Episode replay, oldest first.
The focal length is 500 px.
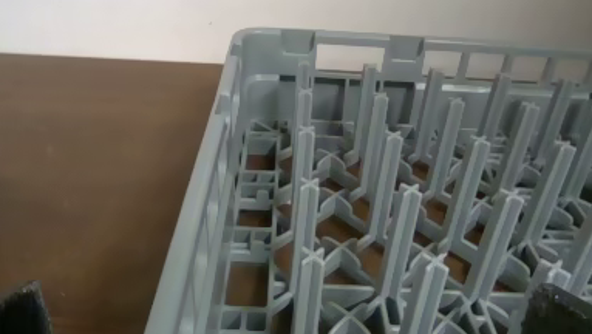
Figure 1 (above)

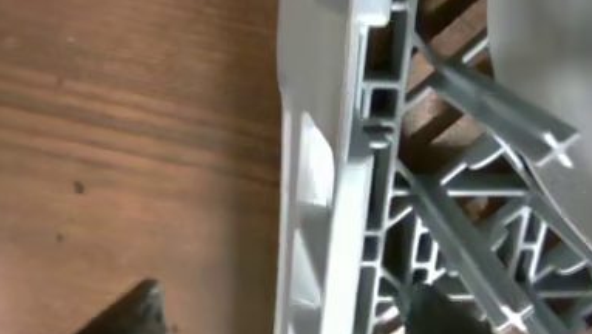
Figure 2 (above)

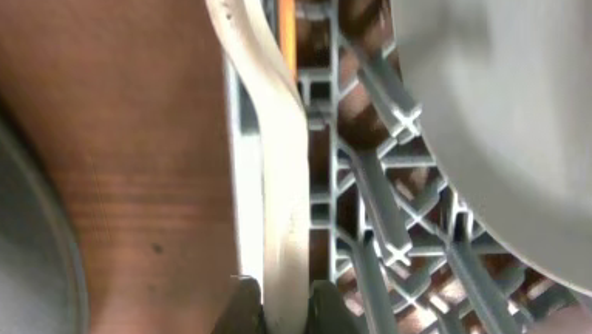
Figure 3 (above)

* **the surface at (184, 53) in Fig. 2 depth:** 20.2 cm.
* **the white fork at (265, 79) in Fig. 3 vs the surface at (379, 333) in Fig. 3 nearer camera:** The white fork at (265, 79) in Fig. 3.
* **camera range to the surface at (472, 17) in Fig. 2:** 20.0 cm.
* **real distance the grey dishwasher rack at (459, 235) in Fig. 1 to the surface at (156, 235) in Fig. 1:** 20.9 cm.
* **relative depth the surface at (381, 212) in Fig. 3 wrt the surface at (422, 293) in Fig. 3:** -7.7 cm.
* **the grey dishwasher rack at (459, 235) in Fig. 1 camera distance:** 34.7 cm.
